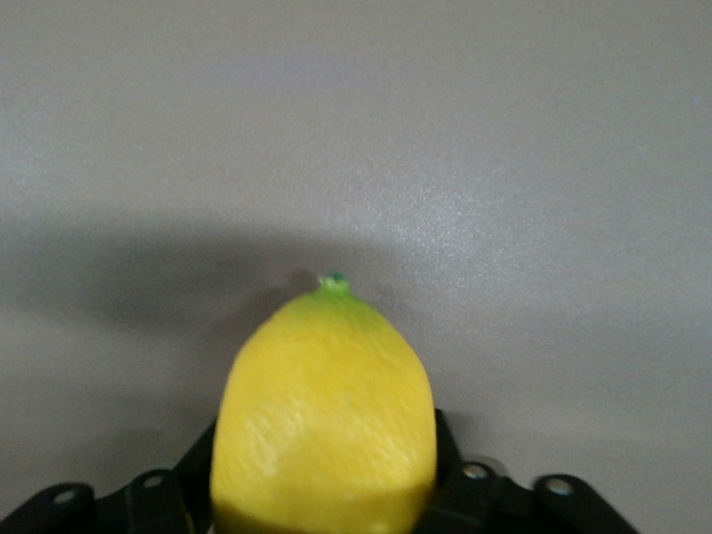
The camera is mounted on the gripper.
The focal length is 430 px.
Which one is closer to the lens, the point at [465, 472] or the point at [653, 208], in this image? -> point at [465, 472]
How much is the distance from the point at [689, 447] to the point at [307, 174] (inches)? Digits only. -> 6.6
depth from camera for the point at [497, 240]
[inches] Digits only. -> 5.9
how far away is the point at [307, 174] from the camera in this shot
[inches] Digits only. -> 5.7
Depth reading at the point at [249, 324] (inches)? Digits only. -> 5.7
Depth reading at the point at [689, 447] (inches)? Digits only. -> 6.1
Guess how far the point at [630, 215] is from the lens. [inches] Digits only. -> 6.0
